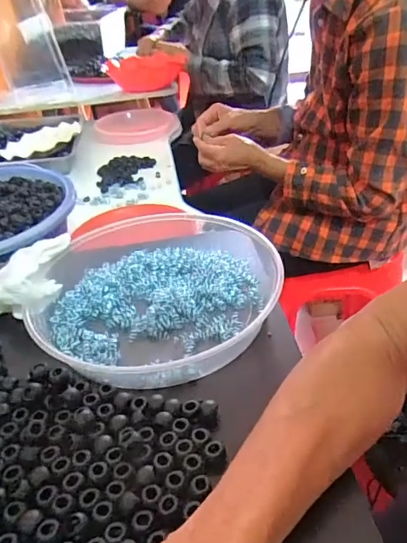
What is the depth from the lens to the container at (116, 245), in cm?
44.0
